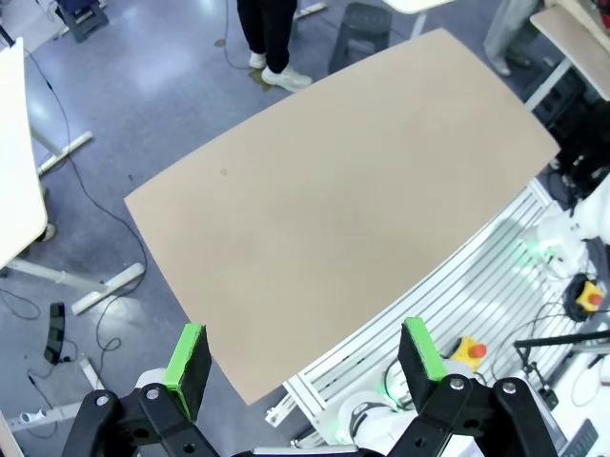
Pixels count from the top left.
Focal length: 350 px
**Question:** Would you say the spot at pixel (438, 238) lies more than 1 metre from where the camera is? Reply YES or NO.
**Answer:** NO

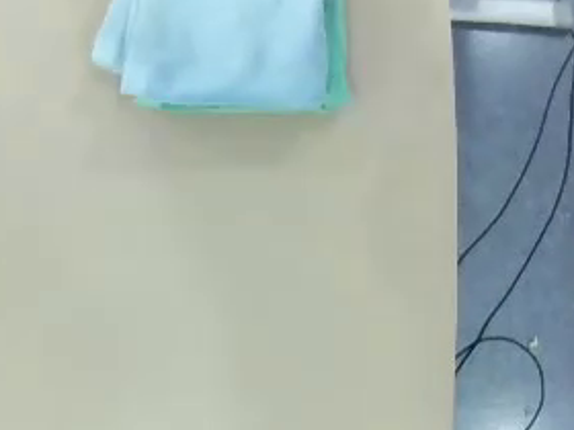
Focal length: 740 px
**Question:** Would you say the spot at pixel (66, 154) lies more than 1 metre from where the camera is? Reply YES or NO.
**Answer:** NO

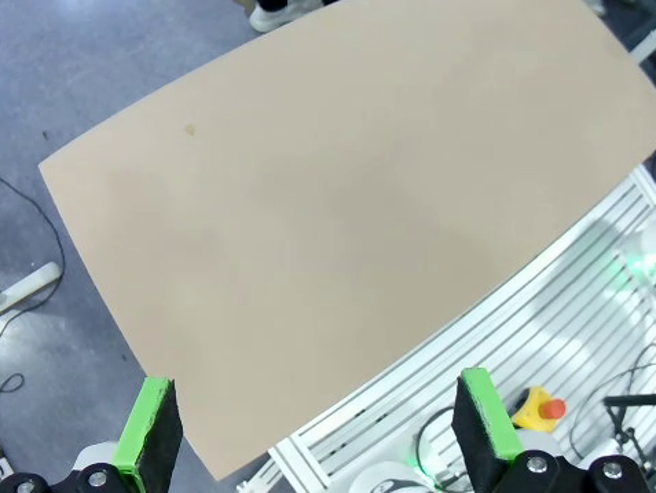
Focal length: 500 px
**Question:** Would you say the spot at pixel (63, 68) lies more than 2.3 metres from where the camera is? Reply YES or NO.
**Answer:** NO

